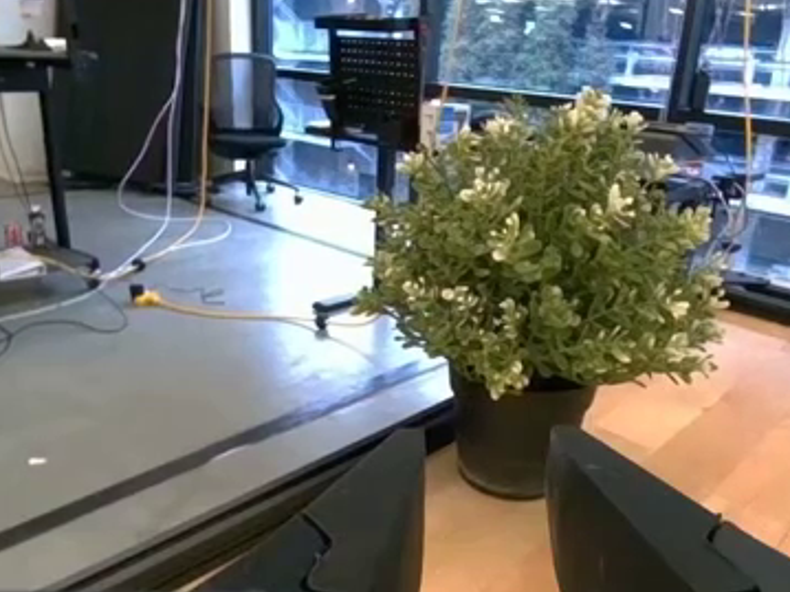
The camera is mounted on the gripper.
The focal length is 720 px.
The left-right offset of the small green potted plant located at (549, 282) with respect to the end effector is 46 millimeters right.
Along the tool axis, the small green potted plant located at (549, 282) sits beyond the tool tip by 220 millimeters.
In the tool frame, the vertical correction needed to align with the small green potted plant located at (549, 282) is 33 millimeters down.
